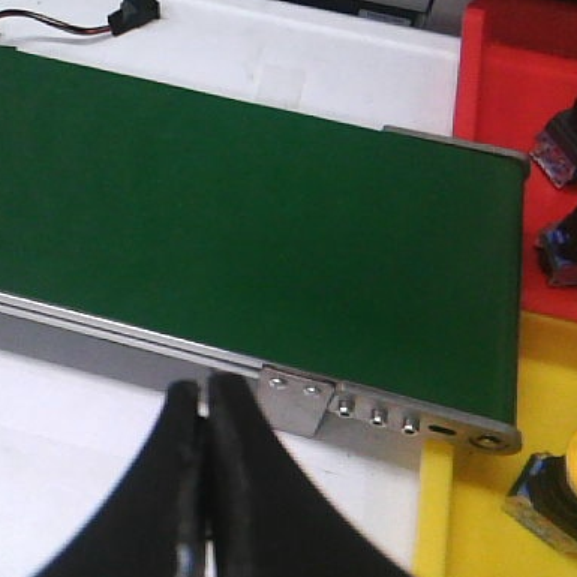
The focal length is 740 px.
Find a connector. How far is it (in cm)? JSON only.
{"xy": [137, 11], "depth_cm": 53.8}
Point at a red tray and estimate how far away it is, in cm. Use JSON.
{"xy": [529, 45], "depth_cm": 53.0}
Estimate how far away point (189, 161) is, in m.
0.39
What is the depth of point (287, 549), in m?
0.07
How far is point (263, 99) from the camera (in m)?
0.51
